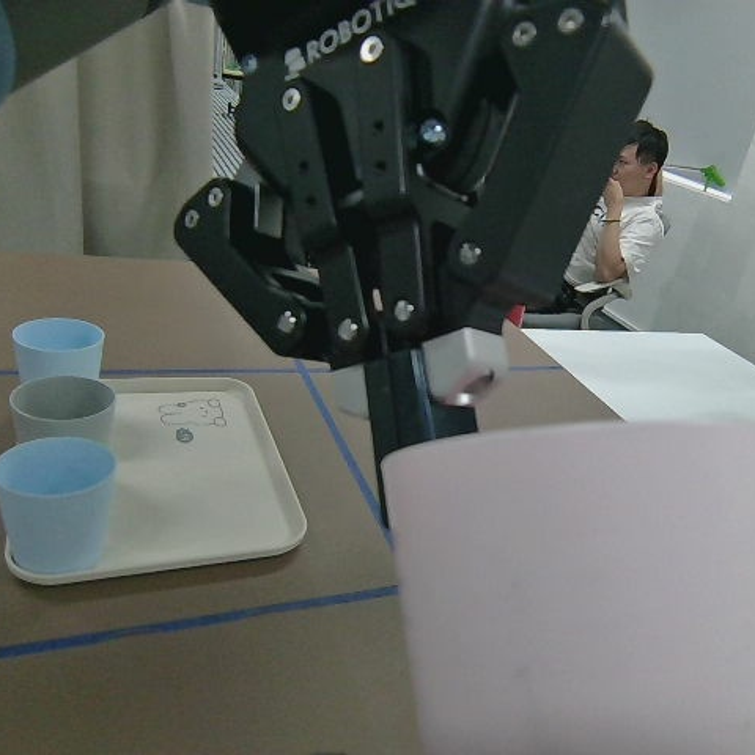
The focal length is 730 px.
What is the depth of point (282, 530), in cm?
63.3
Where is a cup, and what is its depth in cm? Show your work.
Location: (47, 519)
Opposite edges: (54, 438), (54, 573)
Size in pixels = 573 - 438 = 135 px
Physical size ≈ 9.9 cm
Depth = focal length × physical size / size in pixels = 730 × 9.9 / 135 = 53.5 cm
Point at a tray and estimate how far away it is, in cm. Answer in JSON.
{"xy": [205, 491], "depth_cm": 66.0}
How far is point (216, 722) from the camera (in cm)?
45.6
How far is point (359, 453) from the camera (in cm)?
77.3
